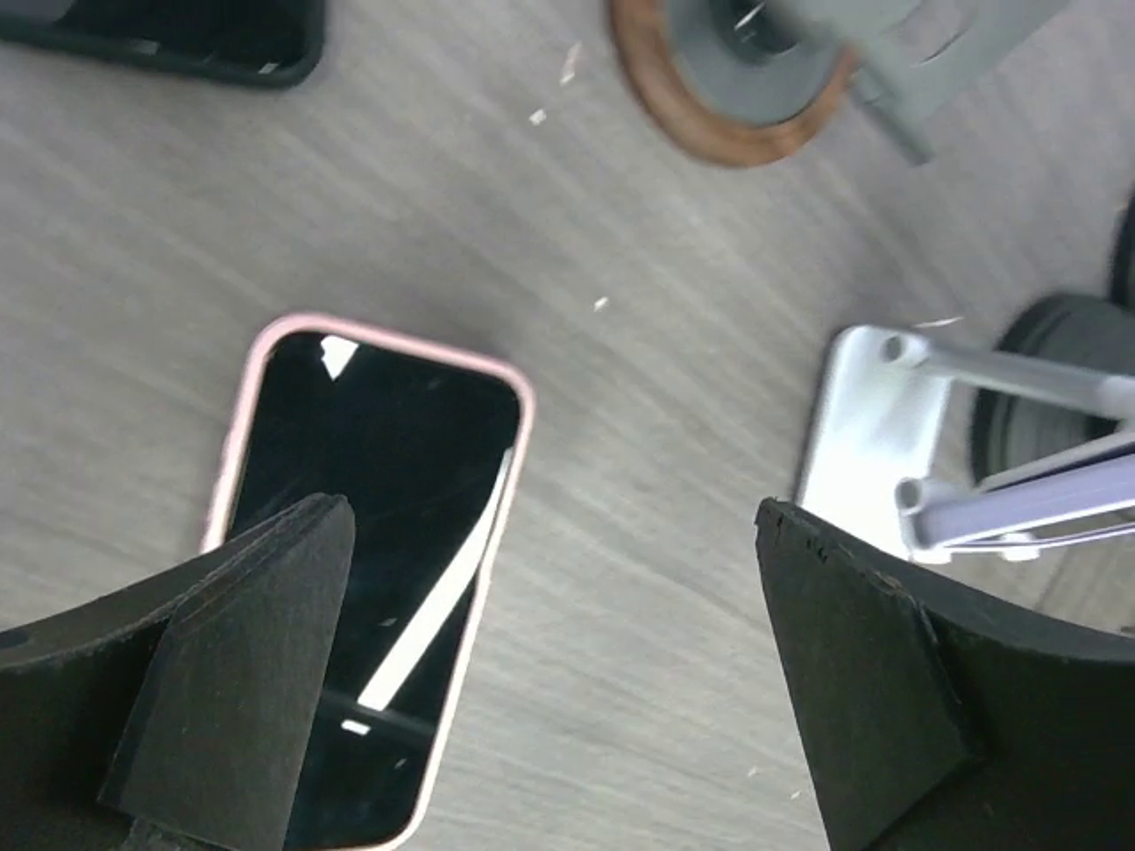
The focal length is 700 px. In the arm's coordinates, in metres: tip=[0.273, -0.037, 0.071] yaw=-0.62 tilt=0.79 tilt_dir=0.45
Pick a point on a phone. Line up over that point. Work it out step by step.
Phone: pixel (399, 424)
Going straight down, the gripper lands at: (469, 458)
Error right in the image: about -0.020 m
Error up in the image: about 0.012 m
Image right, in the arm's axes = (cos(yaw), sin(yaw)) = (cos(-0.62), sin(-0.62)) = (0.814, -0.581)
Image up, in the arm's axes = (-sin(yaw), cos(yaw)) = (0.581, 0.814)
Move = error right * image right + error up * image up = -0.020 * (0.814, -0.581) + 0.012 * (0.581, 0.814) = (-0.009, 0.021) m
Goal = tip + move = (0.273, -0.037) + (-0.009, 0.021) = (0.264, -0.016) m
Length of the move = sqrt((-0.009)^2 + 0.021^2) = 0.023 m
Lined up before the move (within 0.02 m)? 0.023 >= 0.02, so no
